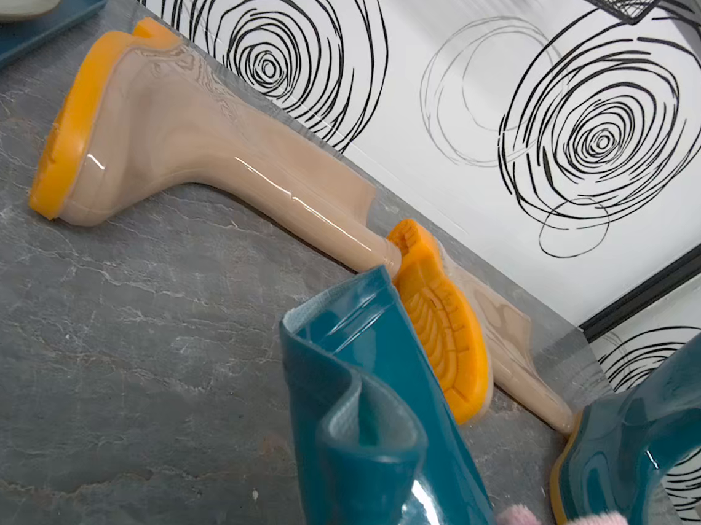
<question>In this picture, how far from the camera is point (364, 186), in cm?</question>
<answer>Looks like 49.5 centimeters.</answer>
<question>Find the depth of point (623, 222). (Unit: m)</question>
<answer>The camera is 0.709 meters from point (623, 222).</answer>
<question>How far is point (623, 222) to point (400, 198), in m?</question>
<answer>Roughly 0.397 meters in a straight line.</answer>
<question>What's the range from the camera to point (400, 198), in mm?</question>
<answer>Its depth is about 682 millimeters.</answer>
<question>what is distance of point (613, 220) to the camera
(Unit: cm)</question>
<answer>It's about 70.7 centimeters away.</answer>
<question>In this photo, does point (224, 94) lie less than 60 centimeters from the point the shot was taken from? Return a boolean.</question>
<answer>True</answer>
